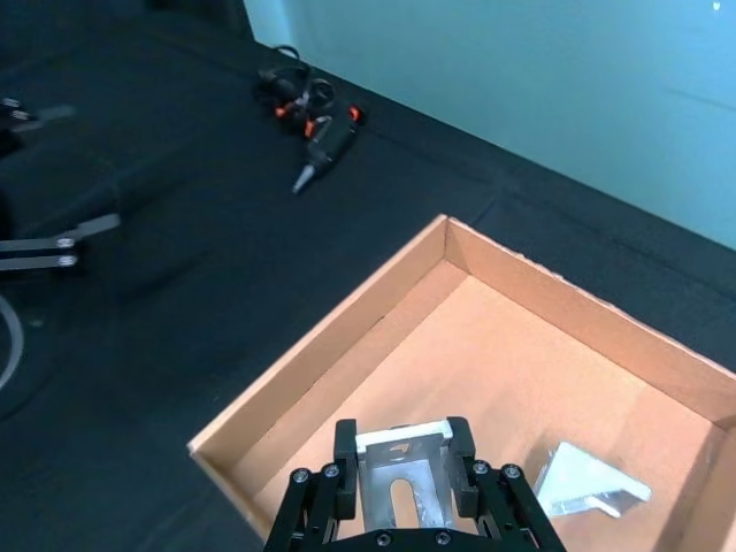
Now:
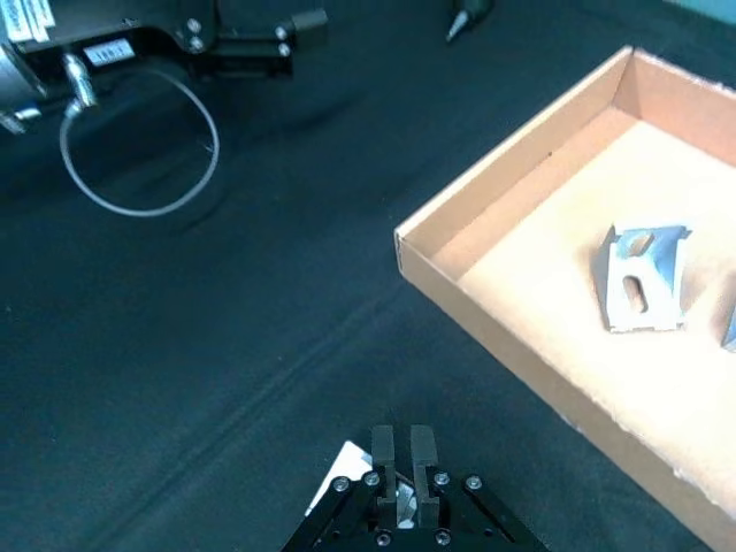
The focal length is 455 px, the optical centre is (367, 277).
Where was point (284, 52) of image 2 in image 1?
[67, 262]
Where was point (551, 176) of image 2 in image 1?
[381, 342]
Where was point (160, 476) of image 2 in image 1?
out of view
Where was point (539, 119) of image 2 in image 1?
[354, 296]
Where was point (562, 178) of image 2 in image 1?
[392, 344]
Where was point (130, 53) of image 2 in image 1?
out of view
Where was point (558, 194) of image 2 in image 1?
[387, 364]
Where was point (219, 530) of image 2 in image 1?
out of view
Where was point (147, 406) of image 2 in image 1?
out of view
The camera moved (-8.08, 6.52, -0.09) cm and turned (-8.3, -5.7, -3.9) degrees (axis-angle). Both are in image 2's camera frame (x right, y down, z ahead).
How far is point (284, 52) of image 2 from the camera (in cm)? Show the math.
Same point in image 1: (67, 262)
Lens distortion: small
Corrected for the turn = (67, 262) rotated by (8.3, 5.7, 3.9) degrees = (127, 180)
Disparity in x = 127 - 284 = -157 px
Pixels from centre = 127 - 367 = -240 px
Depth = (focal length * move right - pixels from centre * move ahead) / disparity = (455 * (-8.08) - (-240) * (-0.09)) / (-157) = (-3676.4 - 21.6) / (-157) = -3698 / (-157) = 23.6 cm
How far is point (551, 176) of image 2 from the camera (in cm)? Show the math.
Same point in image 1: (381, 342)
Lens distortion: small
Corrected for the turn = (381, 342) rotated by (8.3, 5.7, 3.9) degrees = (424, 278)
Disparity in x = 424 - 551 = -127 px
Pixels from centre = 424 - 367 = 57 px
Depth = (focal length * move right - pixels from centre * move ahead) / disparity = (455 * (-8.08) - 57 * (-0.09)) / (-127) = (-3676.4 - (-5.13)) / (-127) = -3671.27 / (-127) = 28.9 cm
